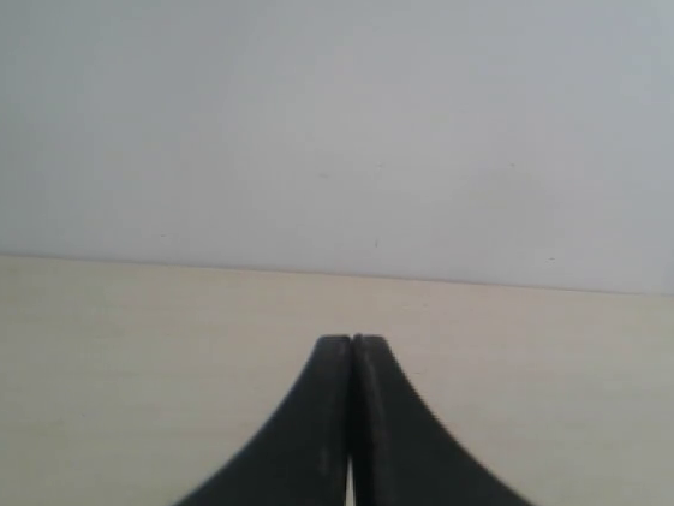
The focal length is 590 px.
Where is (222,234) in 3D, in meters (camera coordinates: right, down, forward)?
(-0.133, -0.021, 0.694)

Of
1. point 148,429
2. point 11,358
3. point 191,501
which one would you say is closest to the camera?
point 191,501

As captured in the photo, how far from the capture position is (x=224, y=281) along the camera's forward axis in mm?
679

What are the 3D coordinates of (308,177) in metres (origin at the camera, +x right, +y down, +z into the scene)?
(-0.034, -0.088, 0.683)

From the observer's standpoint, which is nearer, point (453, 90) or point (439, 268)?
point (453, 90)

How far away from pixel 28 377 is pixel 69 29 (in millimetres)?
333

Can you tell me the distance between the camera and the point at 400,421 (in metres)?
0.084

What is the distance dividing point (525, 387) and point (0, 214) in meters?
0.570

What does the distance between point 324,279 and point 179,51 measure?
0.307 meters

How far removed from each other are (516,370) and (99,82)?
20.18 inches

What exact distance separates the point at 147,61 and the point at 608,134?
1.800ft

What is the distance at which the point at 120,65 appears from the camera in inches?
23.68

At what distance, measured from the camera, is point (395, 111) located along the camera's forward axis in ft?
2.192

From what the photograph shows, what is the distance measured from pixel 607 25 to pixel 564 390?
1.361ft

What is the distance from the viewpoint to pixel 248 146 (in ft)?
2.152

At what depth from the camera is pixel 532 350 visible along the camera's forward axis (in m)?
0.642

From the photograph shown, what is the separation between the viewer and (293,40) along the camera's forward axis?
0.618 metres

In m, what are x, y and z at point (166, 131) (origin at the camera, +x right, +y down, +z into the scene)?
(-0.183, -0.131, 0.636)

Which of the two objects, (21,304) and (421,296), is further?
(421,296)

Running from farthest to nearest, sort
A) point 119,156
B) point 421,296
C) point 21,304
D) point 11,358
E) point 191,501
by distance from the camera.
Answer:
1. point 421,296
2. point 119,156
3. point 21,304
4. point 11,358
5. point 191,501

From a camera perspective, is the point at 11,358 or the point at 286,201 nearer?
the point at 11,358

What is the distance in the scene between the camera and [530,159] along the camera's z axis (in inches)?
28.48

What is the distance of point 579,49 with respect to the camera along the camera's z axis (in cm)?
67.5
